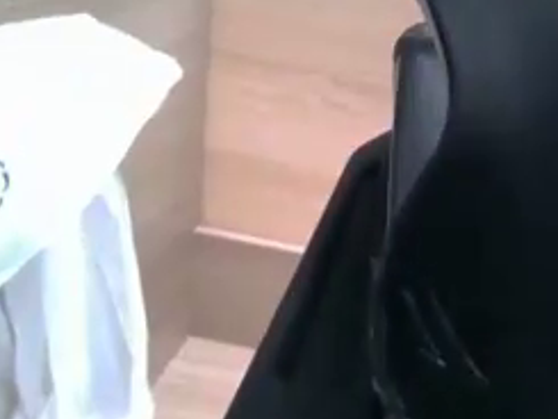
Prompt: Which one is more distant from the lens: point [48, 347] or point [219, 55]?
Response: Depth comparison of point [48, 347] and point [219, 55]: the farther is point [219, 55].

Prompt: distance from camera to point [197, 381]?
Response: The estimated depth of point [197, 381] from the camera is 849 mm.

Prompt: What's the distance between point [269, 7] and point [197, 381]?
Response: A string stretched from point [269, 7] to point [197, 381] would measure 403 mm.

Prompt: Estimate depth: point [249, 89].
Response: Looking through the camera, point [249, 89] is about 798 mm away.

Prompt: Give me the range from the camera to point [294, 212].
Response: The depth of point [294, 212] is 835 mm.

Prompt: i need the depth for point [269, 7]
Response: Point [269, 7] is at a depth of 760 mm.

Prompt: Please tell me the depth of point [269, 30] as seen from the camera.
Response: Point [269, 30] has a depth from the camera of 769 mm.

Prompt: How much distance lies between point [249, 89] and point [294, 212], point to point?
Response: Going straight from point [249, 89] to point [294, 212] covers 141 mm.

